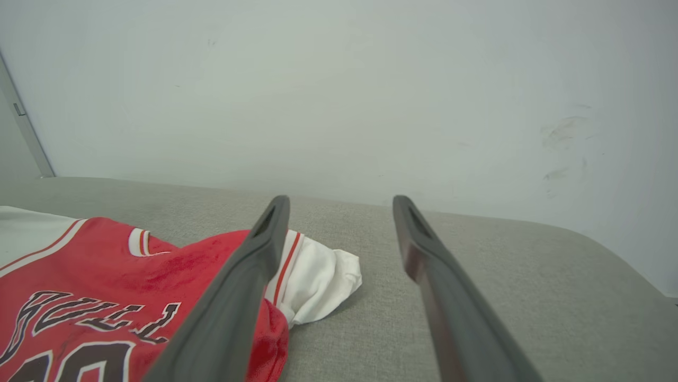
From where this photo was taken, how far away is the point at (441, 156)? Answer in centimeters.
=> Roughly 55.9cm
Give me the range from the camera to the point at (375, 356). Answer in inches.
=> Roughly 7.8in
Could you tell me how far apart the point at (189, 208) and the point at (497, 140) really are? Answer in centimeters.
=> Roughly 58.9cm
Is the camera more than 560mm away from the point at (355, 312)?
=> No
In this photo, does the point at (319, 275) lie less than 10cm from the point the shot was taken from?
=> No
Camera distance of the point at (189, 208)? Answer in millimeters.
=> Roughly 391mm
